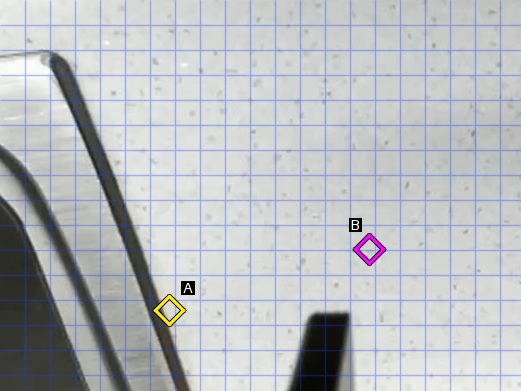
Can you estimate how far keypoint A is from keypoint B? Around 105 mm.
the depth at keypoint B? Around 458 mm.
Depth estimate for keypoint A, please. Around 479 mm.
